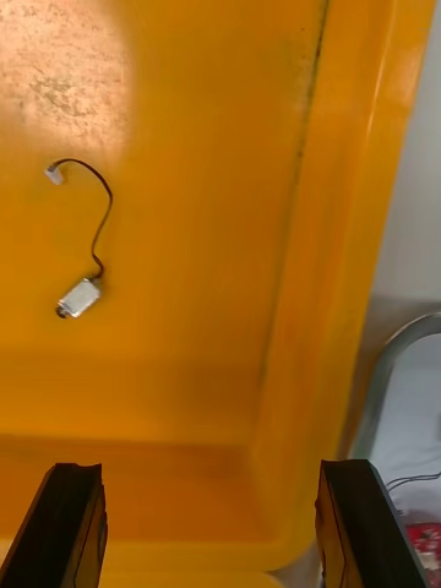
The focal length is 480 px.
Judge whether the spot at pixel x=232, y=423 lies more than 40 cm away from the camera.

no

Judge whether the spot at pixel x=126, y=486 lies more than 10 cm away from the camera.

yes

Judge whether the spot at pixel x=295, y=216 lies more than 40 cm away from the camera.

no

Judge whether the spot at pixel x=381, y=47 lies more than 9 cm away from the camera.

yes

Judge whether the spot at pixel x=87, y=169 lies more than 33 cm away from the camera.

no

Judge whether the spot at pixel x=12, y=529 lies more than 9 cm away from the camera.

yes

